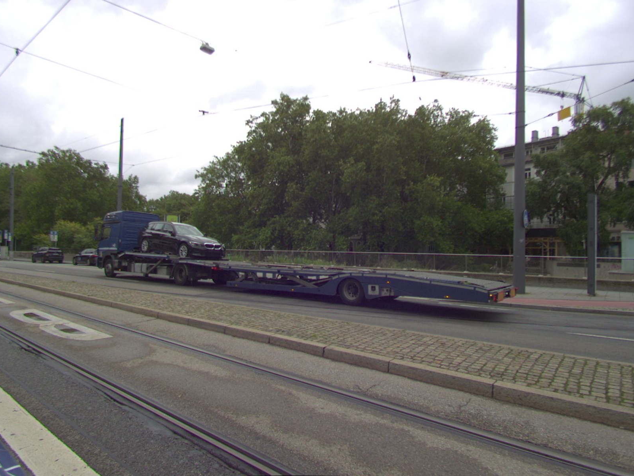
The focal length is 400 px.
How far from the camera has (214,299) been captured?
11.3m

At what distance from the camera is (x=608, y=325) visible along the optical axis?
858 centimetres

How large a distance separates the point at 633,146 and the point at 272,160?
130 feet

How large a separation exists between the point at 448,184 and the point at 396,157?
11206 millimetres

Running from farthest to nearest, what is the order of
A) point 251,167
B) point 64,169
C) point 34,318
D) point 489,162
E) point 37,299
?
point 64,169 → point 251,167 → point 489,162 → point 37,299 → point 34,318

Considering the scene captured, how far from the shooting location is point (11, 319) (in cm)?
742

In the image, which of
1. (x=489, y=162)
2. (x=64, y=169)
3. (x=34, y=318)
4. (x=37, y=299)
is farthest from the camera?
(x=64, y=169)

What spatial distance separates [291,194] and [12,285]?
38882 mm

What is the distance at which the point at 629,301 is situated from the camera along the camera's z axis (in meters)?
12.1

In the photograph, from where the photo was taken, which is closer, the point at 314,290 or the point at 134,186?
the point at 314,290

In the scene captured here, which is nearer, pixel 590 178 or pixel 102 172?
pixel 590 178

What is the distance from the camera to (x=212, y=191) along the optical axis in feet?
199

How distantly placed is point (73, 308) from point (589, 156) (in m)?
48.6

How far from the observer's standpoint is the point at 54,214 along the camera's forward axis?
203 feet

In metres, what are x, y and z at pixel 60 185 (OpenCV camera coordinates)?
(-45.72, -9.04, 67.81)

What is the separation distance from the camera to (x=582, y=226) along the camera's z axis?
4335cm

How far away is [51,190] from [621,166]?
279 feet

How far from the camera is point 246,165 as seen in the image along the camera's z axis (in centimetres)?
5549

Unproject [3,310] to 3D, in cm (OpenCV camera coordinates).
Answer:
(-706, 159, 850)

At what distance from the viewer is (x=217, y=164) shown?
65.1 metres

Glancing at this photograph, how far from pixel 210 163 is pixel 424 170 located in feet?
112

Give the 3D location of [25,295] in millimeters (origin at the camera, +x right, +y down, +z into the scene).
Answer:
(-8712, 1666, 11324)

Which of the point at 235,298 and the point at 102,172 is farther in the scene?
the point at 102,172
